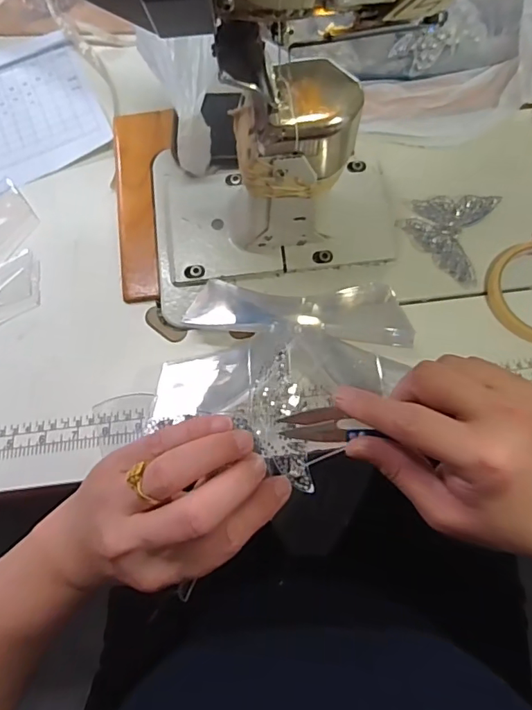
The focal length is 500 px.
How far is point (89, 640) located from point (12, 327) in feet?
1.06

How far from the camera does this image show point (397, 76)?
0.47 m

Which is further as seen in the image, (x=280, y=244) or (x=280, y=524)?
(x=280, y=524)

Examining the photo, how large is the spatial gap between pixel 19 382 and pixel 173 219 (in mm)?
189

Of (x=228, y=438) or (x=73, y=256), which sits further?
(x=73, y=256)

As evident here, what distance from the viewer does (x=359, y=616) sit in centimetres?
57.2

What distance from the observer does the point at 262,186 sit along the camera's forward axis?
0.32 m

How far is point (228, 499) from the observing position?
0.24 m

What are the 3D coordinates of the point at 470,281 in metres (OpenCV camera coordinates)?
(0.179, -0.066, 0.432)

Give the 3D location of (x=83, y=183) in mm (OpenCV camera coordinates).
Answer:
(-180, -172, 481)

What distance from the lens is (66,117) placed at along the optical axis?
0.51 metres

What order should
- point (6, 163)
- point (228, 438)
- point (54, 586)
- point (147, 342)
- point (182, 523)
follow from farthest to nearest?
point (6, 163) → point (147, 342) → point (54, 586) → point (228, 438) → point (182, 523)

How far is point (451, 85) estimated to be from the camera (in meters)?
0.46

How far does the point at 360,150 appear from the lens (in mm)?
450

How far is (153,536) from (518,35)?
0.51 meters

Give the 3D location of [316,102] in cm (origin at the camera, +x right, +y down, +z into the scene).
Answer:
(2.9, -14.6, 27.3)

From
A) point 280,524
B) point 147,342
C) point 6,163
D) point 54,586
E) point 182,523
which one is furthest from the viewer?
point 280,524

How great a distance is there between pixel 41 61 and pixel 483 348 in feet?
1.88

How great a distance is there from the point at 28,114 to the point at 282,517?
53.1 centimetres

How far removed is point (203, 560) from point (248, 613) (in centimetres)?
37.0

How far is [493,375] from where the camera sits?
0.854ft

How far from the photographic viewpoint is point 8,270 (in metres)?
0.46

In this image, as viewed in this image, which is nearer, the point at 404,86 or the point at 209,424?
the point at 209,424
